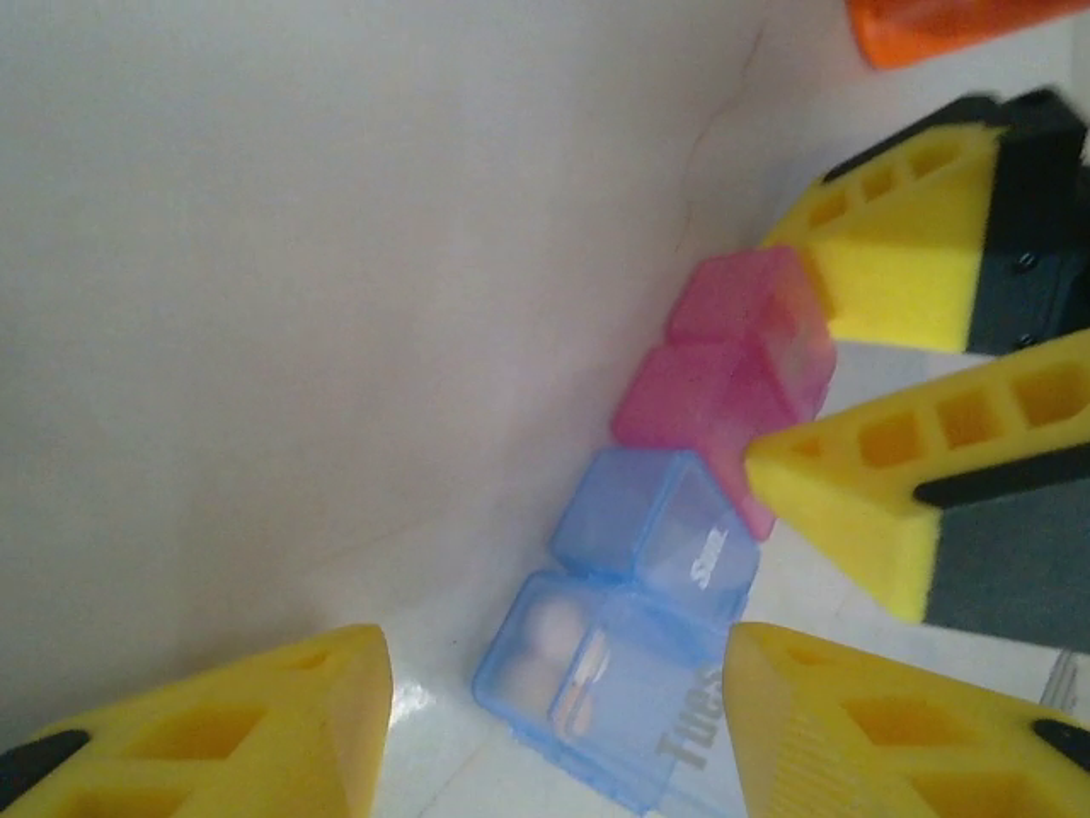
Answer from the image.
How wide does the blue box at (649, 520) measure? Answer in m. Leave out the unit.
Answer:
0.026
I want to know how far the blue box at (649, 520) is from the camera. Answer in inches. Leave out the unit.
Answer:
4.6
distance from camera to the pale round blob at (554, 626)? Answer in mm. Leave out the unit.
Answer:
115
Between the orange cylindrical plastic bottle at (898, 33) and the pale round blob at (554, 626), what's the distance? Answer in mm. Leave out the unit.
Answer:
224
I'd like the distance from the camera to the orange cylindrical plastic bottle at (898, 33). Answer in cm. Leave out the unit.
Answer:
21.9
